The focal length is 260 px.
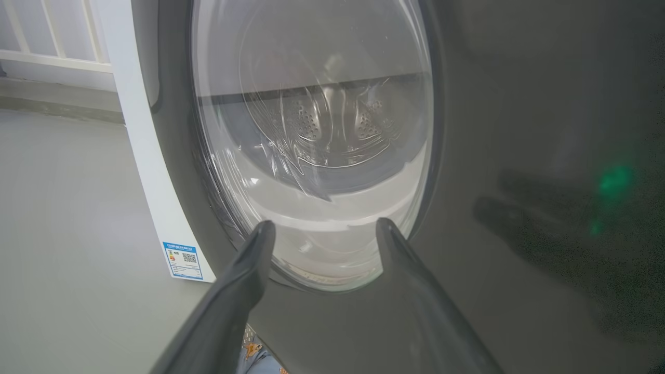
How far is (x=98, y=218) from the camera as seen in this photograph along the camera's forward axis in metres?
0.669

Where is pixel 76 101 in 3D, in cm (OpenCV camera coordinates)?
(-117.3, -36.2, 112.0)

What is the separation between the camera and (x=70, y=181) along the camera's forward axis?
2.539ft

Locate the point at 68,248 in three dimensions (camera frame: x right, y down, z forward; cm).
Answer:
(-62.4, 16.3, 57.8)

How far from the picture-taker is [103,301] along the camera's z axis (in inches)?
19.42

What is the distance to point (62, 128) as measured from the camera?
103.7cm

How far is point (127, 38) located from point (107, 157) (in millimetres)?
844

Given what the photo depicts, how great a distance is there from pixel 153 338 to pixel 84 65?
4.130 ft

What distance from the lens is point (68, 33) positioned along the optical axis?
39.39 inches

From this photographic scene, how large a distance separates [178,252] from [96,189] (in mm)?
515

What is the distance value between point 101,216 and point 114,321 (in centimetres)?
34.7

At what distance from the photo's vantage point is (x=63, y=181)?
30.23 inches

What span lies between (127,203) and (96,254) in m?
0.195

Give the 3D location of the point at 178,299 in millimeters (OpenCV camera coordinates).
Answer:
(-320, 252, 527)

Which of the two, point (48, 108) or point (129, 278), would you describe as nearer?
point (129, 278)

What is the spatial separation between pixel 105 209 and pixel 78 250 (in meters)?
0.153

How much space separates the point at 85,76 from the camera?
1.107 metres

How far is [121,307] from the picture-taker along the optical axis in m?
0.491

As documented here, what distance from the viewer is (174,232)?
18.37 inches
